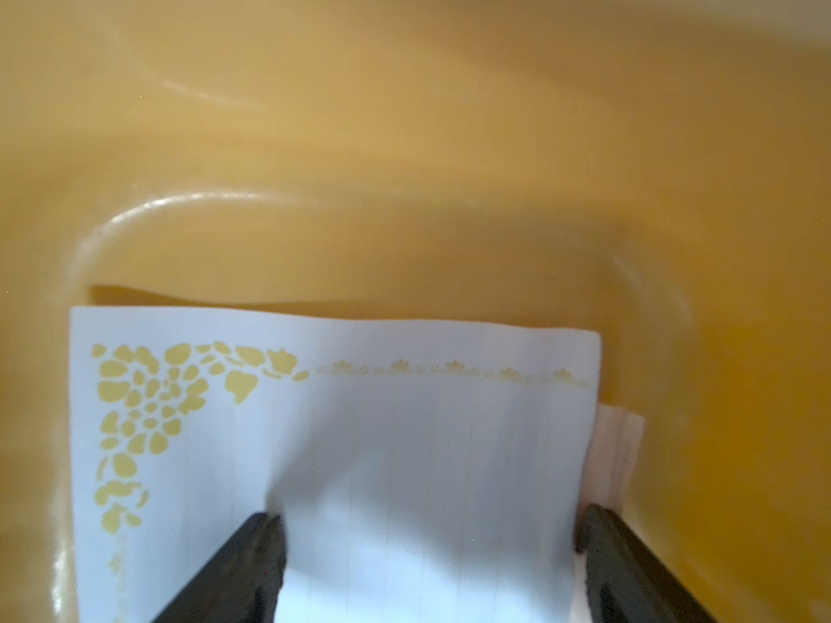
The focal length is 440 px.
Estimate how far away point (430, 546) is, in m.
0.09
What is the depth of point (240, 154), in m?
0.07
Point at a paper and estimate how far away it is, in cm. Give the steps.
Pixel: (407, 433)
Opposite edges: (72, 488), (578, 488)
Span in the image = 578 - 72 = 506 px
Physical span: about 9.9 cm
Distance = focal length * physical span / span in the image = 440 * 9.9 / 506 = 8.6 cm
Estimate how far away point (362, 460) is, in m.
0.09
